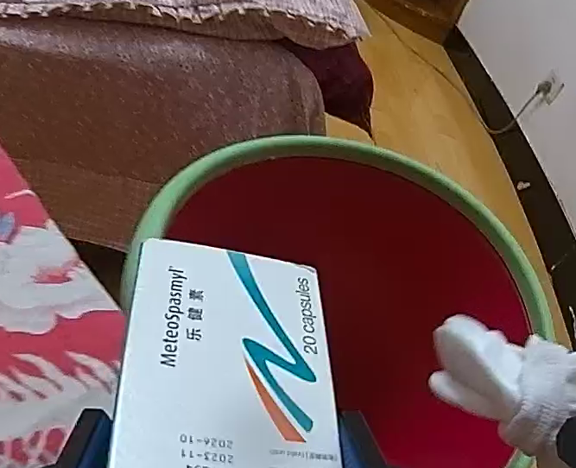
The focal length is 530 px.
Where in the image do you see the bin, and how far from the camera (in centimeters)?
[512,268], 31.8 centimeters

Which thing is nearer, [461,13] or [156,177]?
[156,177]

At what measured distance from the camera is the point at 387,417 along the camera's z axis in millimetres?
417

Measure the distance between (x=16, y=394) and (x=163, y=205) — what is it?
121 mm

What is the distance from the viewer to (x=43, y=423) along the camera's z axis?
5.92 inches

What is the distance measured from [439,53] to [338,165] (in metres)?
2.028

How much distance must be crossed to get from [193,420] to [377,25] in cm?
224.4

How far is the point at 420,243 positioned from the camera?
1.186 feet

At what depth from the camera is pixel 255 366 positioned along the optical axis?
0.376 ft

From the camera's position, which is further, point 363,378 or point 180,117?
point 180,117

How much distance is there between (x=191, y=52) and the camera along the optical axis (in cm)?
55.9

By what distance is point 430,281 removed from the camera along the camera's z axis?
36.8 cm

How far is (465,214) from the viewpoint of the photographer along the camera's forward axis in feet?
1.105

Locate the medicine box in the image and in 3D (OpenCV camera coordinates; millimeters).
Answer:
[227,424], at (-12, 38, 102)

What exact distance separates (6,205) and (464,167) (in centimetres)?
146.6

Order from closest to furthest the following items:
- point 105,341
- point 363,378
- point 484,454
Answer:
point 105,341 < point 484,454 < point 363,378

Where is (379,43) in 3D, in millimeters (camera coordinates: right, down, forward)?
(364, -739, 1955)

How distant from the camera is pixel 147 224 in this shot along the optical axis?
0.784 ft

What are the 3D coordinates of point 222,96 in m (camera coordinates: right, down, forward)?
(-0.071, -0.156, 0.584)
